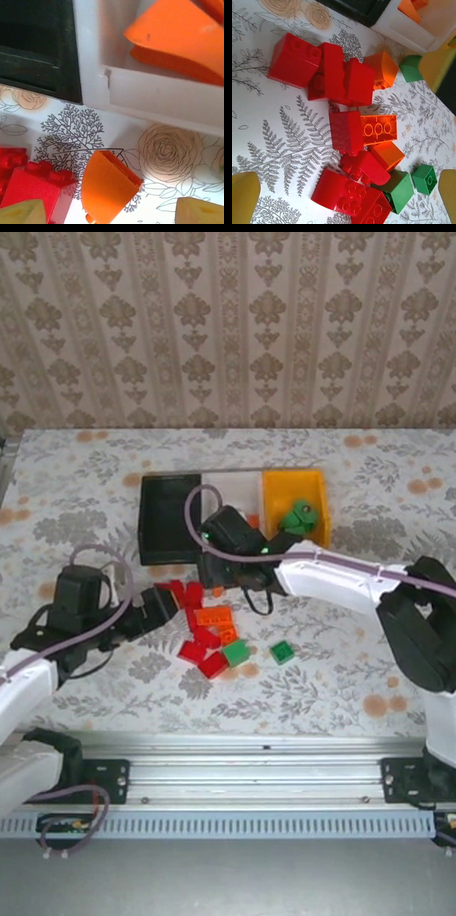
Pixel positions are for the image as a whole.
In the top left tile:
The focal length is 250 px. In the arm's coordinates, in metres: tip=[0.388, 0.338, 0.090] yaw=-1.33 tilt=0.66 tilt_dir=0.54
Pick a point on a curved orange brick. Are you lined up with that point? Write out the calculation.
Curved orange brick: at (107, 187)
Where the gripper would land if it went straight down: (126, 196)
Gap right in the image: about -0.010 m
Gap up in the image: about 0.005 m
Image right, in the arm's axes = (cos(yaw), sin(yaw)) = (cos(-1.33), sin(-1.33)) = (0.238, -0.971)
Image up, in the arm's axes = (-sin(yaw), cos(yaw)) = (0.971, 0.238)
Move = gap right * image right + gap up * image up = -0.010 * (0.238, -0.971) + 0.005 * (0.971, 0.238) = (0.002, 0.011) m
Target = tip + move = (0.388, 0.338) + (0.002, 0.011) = (0.390, 0.349) m
Distance to move = sqrt(0.002^2 + 0.011^2) = 0.011 m
Lined up (within 0.02 m)? 0.011 < 0.02, so yes
